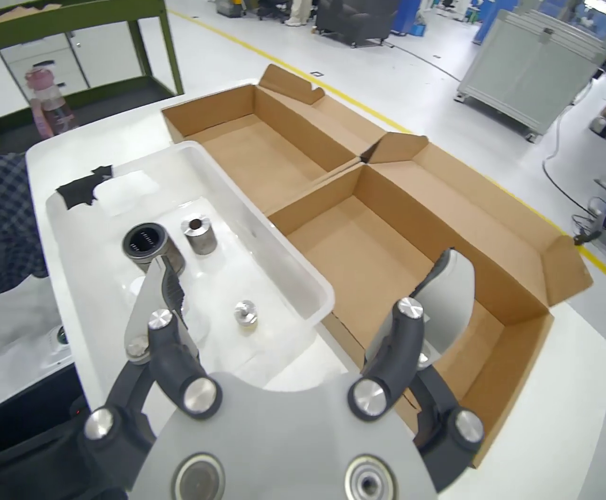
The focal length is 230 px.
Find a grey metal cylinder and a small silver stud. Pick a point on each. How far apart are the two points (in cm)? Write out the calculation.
Grey metal cylinder: pixel (199, 234), depth ≈ 29.6 cm
Small silver stud: pixel (245, 312), depth ≈ 24.9 cm
Gap in the image plane ≈ 11.2 cm
Depth gap = 29.6 - 24.9 = 4.7 cm
Straight-line distance = sqrt(gap in the image plane^2 + depth gap^2) = sqrt(11.2^2 + 4.7^2) = 12.1 cm
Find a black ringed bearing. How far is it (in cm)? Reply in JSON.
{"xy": [141, 241], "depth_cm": 27.7}
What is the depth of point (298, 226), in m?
0.368
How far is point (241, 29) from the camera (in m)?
3.157
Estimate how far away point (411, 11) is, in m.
3.719
